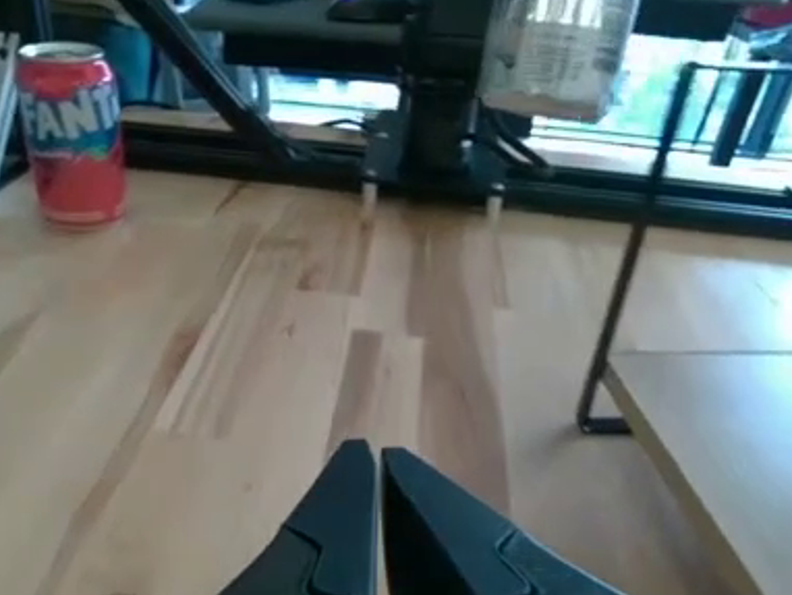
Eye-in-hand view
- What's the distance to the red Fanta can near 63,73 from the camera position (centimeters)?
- 44 cm
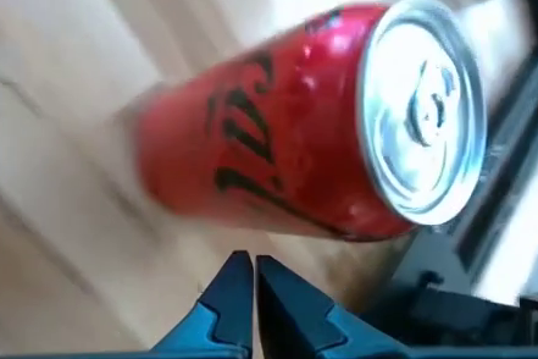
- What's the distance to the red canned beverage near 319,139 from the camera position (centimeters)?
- 9 cm
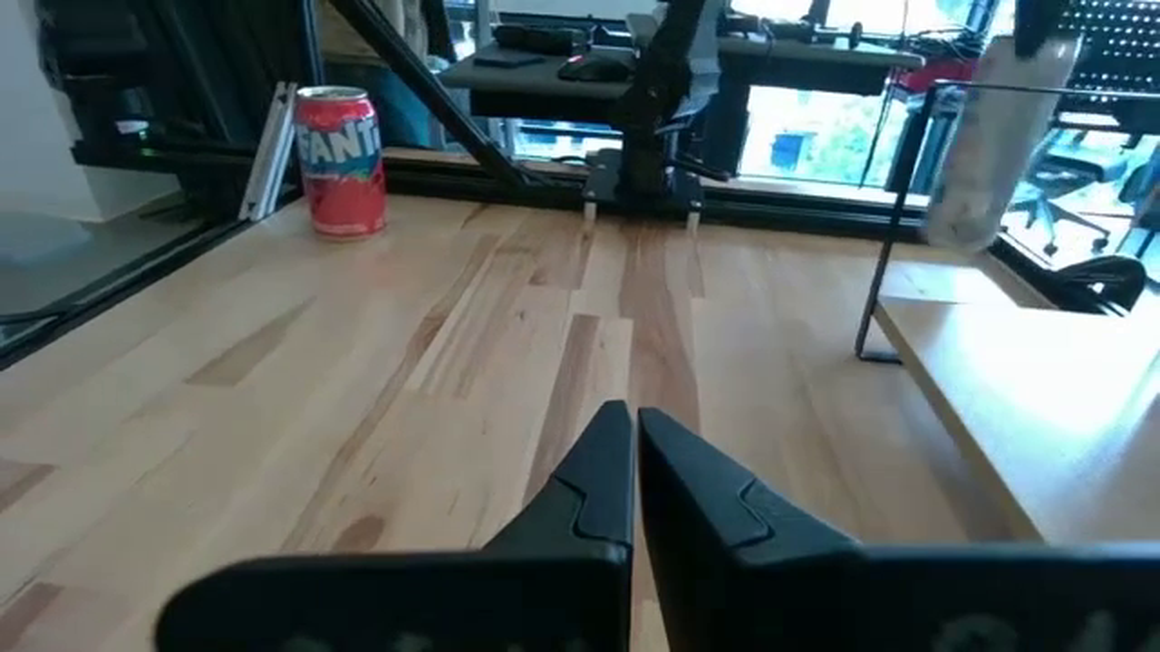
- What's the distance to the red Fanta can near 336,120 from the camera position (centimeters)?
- 47 cm
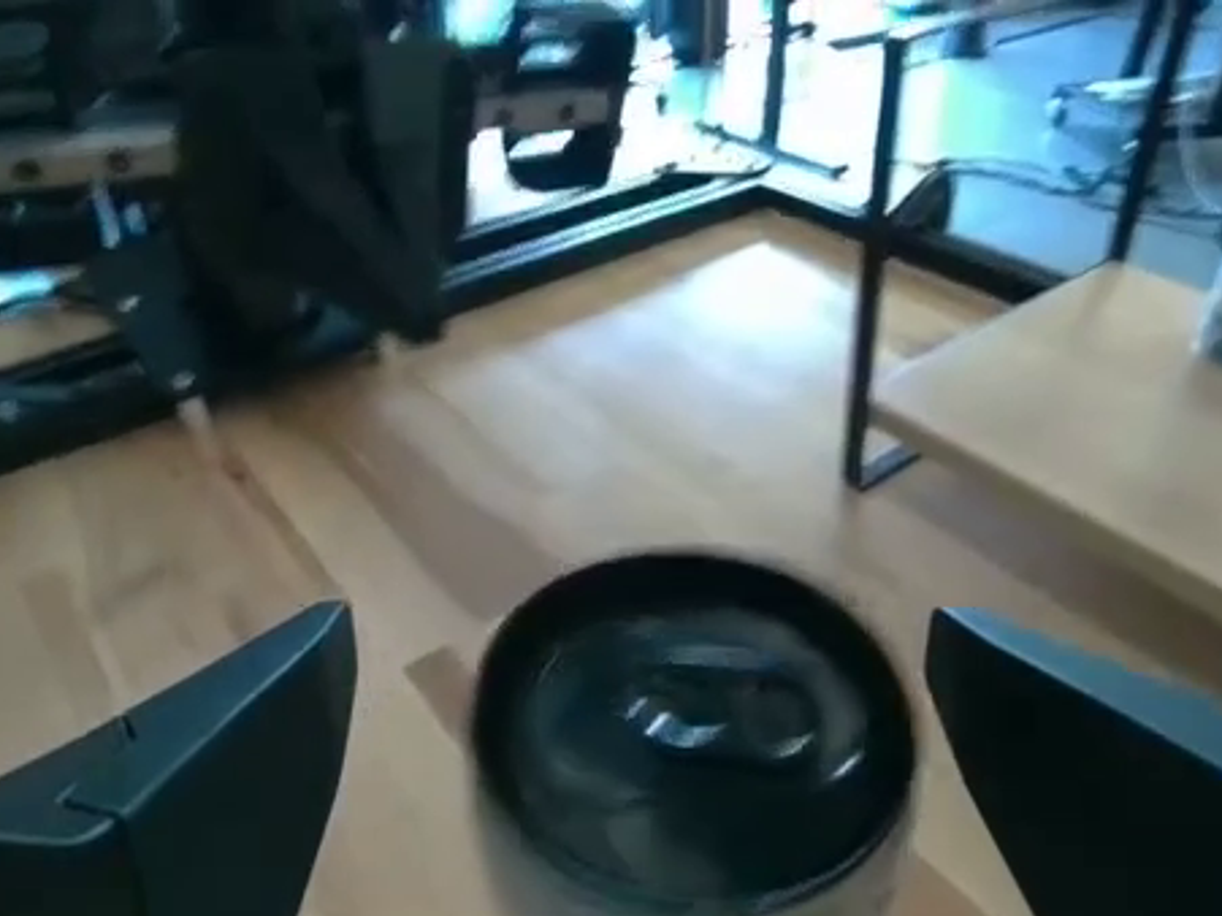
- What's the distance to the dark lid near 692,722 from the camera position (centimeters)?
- 10 cm
